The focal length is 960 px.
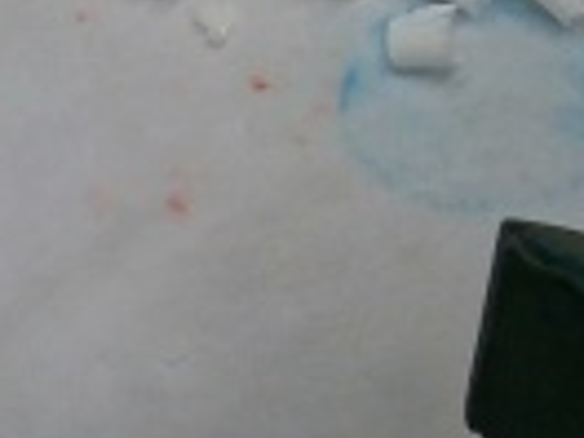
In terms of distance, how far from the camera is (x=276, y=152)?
0.552 feet

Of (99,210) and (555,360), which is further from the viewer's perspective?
(99,210)

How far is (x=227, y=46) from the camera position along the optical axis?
0.606ft

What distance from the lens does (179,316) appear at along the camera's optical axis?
0.149 meters

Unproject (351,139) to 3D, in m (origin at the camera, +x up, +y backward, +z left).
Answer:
(0.013, -0.169, -0.009)

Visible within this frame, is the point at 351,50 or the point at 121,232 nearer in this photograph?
the point at 121,232

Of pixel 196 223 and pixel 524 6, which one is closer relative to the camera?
pixel 196 223

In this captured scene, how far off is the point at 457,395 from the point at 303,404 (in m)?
0.021

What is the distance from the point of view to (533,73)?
176mm

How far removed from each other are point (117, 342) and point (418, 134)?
0.061 m

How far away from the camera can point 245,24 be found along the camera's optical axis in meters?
0.188

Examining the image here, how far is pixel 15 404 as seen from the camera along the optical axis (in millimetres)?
140

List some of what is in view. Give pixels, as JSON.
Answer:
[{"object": "faint blue ring", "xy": [484, 121]}]

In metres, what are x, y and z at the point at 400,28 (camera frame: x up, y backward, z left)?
(0.033, -0.183, -0.018)

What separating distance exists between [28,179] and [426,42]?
0.240 ft

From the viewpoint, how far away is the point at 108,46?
0.187m

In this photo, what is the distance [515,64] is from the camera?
17.7 centimetres

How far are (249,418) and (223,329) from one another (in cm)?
1.6
